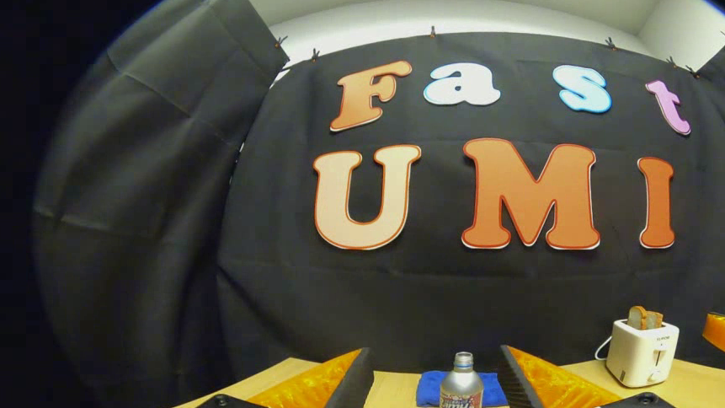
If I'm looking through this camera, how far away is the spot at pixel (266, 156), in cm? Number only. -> 86.3
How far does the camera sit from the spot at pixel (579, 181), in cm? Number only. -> 50.5
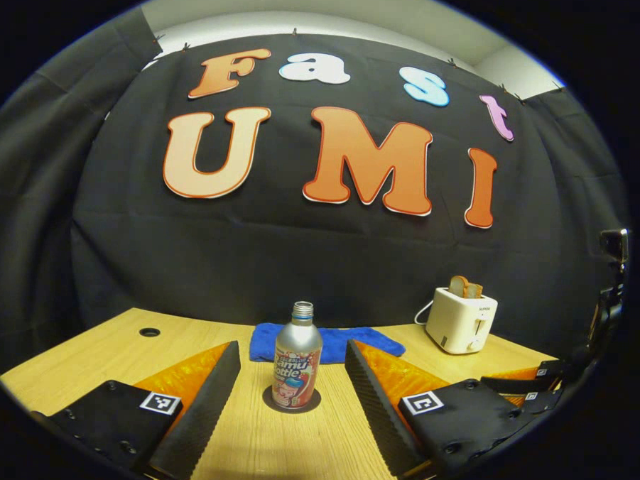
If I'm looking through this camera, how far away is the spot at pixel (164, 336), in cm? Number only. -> 35.2
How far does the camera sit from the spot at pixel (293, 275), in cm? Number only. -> 52.4
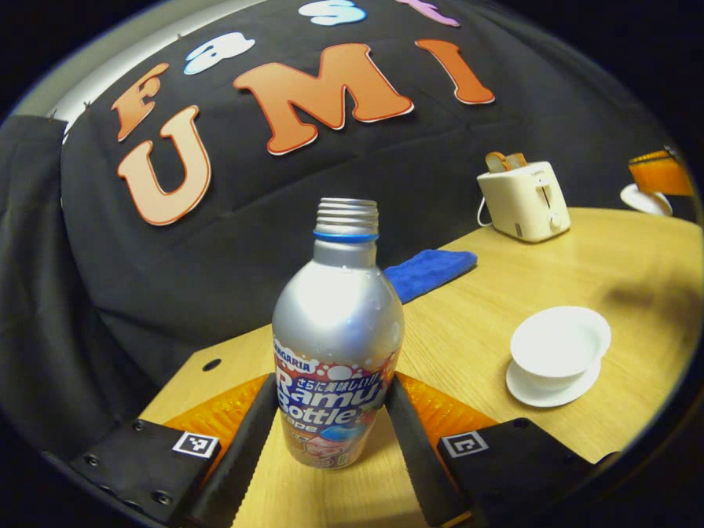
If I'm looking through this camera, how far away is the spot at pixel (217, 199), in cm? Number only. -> 44.8
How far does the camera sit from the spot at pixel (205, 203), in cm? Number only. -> 44.7
